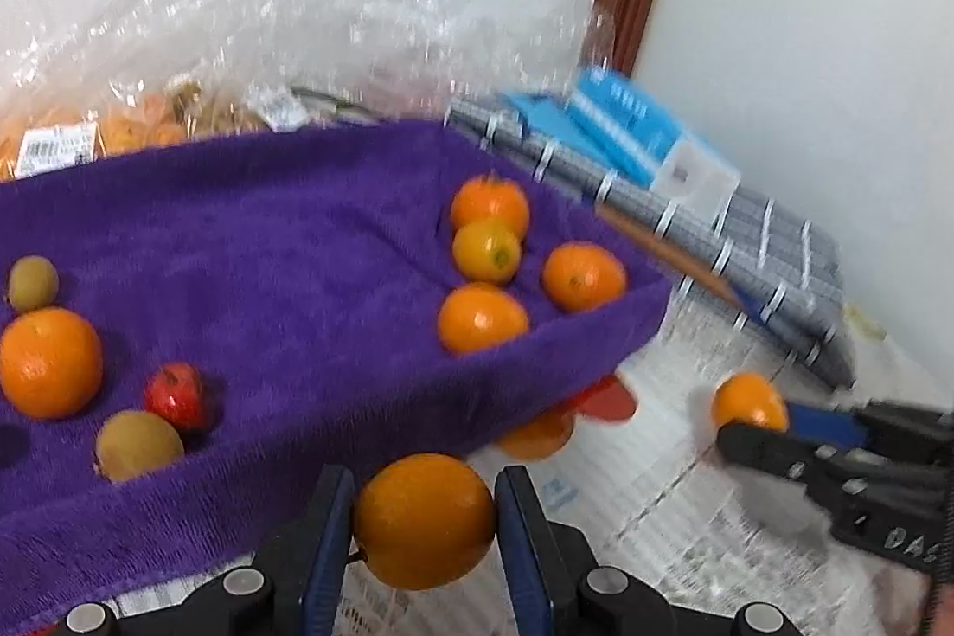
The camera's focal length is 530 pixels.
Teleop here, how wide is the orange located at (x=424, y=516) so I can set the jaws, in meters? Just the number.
0.030
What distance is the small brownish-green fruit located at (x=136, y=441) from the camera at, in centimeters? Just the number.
13.4
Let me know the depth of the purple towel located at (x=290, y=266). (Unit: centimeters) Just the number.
24.4
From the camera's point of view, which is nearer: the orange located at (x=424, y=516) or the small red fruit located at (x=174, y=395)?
orange
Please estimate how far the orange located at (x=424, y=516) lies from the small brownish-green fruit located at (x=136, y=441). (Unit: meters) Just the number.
0.087
